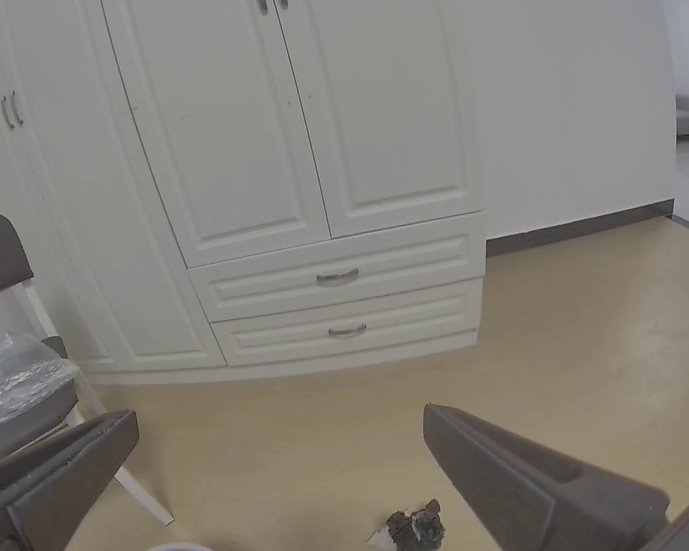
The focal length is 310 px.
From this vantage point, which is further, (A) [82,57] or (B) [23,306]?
(B) [23,306]

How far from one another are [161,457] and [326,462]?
0.476 m

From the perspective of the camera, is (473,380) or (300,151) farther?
(473,380)

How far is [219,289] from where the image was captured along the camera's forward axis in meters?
0.811

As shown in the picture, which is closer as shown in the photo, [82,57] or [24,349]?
[24,349]

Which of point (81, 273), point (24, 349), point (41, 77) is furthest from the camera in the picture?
point (81, 273)

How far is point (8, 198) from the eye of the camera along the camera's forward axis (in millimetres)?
599

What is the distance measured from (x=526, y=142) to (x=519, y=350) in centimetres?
89.1

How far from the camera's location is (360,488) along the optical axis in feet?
2.093

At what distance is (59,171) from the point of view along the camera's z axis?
599mm

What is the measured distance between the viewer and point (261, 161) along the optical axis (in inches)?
26.39

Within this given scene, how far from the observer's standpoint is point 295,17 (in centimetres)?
53.3

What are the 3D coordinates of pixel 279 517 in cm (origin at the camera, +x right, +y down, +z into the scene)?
(-11.8, 53.9, 58.6)

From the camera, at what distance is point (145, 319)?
2.763 feet

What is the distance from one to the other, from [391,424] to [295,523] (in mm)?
339

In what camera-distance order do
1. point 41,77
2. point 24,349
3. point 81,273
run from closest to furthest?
point 24,349 → point 41,77 → point 81,273

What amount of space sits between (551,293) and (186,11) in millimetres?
1464

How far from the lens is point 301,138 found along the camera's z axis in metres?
0.657

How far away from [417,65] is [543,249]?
1205 millimetres

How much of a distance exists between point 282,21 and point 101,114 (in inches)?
19.59

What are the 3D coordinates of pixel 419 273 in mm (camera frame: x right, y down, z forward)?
(199, -4, 833)

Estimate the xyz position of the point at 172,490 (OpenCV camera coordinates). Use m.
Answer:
(-0.414, 0.568, 0.632)

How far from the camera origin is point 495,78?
43.96 inches
